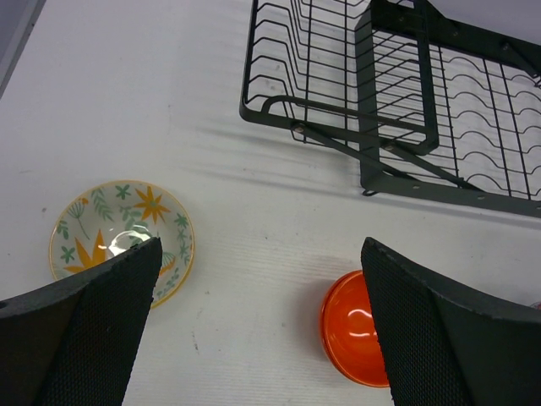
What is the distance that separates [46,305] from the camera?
3.07 inches

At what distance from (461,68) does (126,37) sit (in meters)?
0.515

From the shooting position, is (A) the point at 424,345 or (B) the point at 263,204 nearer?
(A) the point at 424,345

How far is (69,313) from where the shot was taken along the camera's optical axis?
0.278 feet

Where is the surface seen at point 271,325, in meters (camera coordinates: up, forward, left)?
(-0.133, 0.366, 0.005)

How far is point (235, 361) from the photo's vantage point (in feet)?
1.138

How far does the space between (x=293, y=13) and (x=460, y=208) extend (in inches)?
14.95

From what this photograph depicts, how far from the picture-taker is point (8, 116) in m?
0.361

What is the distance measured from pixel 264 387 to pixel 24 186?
1.086 feet

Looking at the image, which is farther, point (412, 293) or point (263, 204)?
point (263, 204)

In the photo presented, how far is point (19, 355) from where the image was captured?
0.225ft

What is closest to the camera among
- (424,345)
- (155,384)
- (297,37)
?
(424,345)

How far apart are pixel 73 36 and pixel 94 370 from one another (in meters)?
0.451

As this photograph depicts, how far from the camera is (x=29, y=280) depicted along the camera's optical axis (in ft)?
1.058

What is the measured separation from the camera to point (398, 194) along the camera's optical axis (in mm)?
423

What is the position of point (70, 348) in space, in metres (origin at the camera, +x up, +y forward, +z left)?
(-0.037, 0.085, 0.054)

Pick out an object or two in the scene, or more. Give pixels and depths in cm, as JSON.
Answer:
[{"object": "floral bowl", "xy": [122, 238], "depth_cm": 33.5}]

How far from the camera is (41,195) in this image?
347 millimetres
